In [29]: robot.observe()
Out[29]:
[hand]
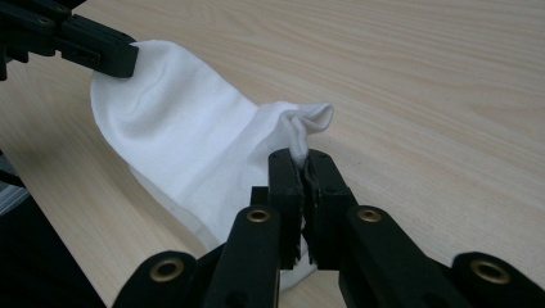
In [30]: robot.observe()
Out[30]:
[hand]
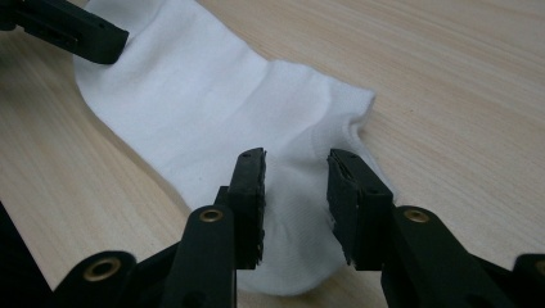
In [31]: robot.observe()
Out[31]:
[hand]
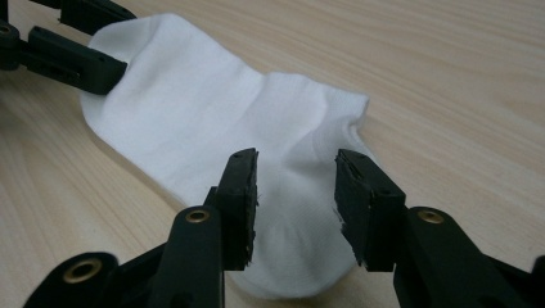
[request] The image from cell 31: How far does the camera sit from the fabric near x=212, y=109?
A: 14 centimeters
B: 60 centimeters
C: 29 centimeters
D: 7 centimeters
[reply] A: 14 centimeters
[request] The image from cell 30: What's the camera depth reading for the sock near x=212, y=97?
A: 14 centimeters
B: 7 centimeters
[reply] A: 14 centimeters
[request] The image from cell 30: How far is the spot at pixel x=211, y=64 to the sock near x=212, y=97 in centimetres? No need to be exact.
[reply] 2 centimeters.
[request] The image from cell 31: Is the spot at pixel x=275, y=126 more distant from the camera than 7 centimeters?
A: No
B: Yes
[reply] B: Yes
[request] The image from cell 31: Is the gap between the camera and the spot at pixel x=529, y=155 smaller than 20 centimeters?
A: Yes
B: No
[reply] A: Yes
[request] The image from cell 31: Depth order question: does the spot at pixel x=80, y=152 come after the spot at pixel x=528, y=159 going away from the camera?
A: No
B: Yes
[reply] B: Yes
